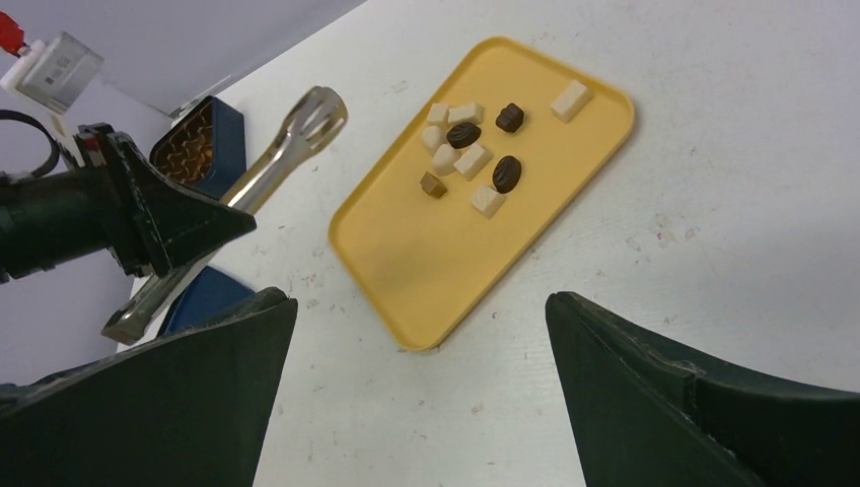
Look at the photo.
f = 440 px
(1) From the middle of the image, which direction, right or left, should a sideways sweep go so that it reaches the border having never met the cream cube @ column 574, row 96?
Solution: Left
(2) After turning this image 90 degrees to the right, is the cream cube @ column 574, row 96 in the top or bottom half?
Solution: Bottom
